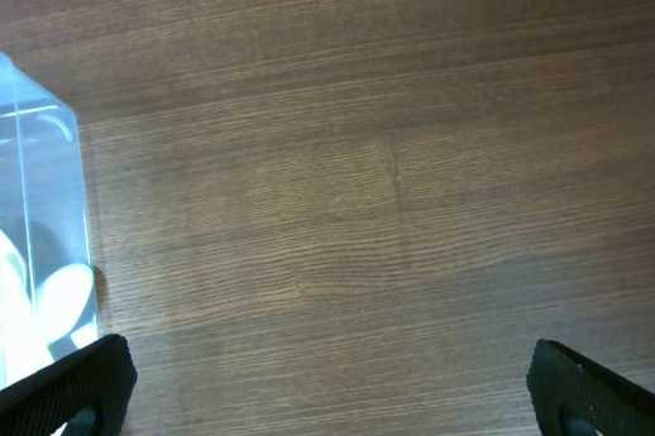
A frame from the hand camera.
Q: Straight-line distance, gripper fingertips to the container at 12,290 in centimetres? A rough figure will do. Digits only.
A: 24
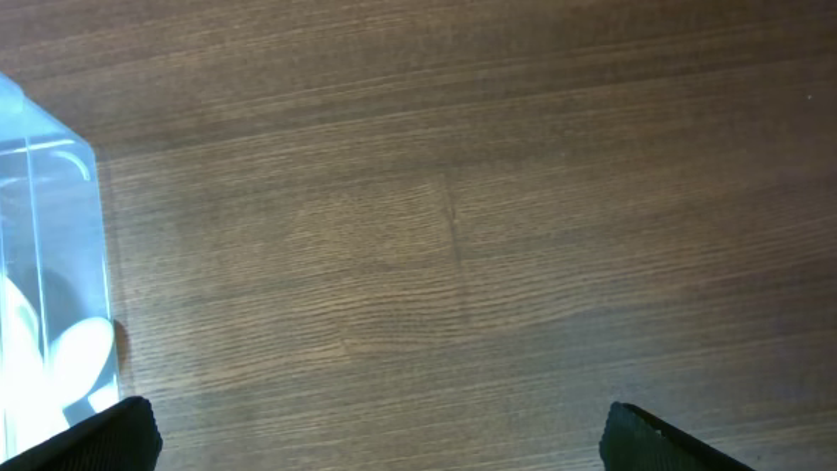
Q: Straight-line distance, gripper fingertips to the container at 21,346 in centimetres? A rough figure will do. Digits only.
A: 24
